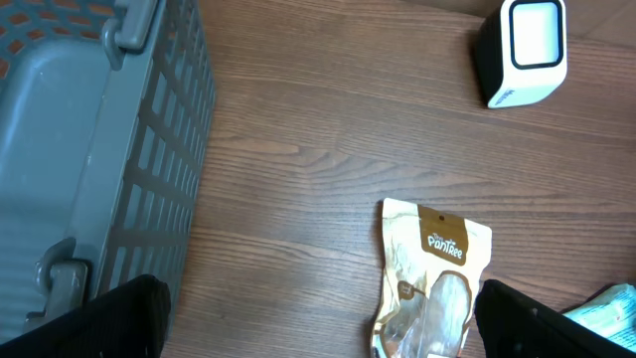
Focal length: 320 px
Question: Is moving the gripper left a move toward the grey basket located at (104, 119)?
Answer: yes

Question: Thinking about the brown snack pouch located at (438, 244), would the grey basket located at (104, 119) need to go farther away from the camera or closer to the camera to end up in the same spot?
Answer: farther

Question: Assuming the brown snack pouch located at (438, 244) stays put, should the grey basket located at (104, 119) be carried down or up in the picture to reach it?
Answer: down

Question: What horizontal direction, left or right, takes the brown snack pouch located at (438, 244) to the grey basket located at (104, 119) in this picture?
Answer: left

